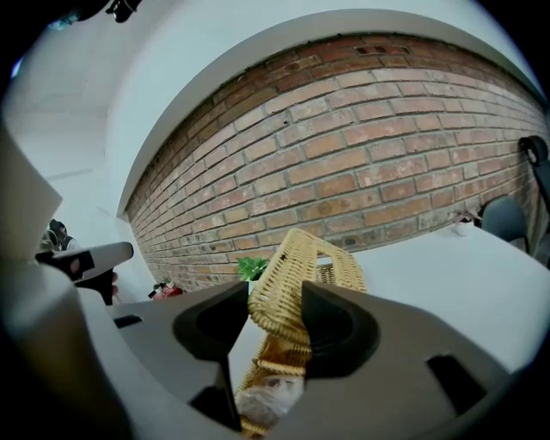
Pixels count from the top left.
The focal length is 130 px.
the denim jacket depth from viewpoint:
Not visible
measured depth of pixel (x=248, y=137):
15 inches
green plant position in the image:
(x=252, y=268)
measured distance the brick wall at (x=361, y=162) to pixel (x=236, y=114):
16 inches
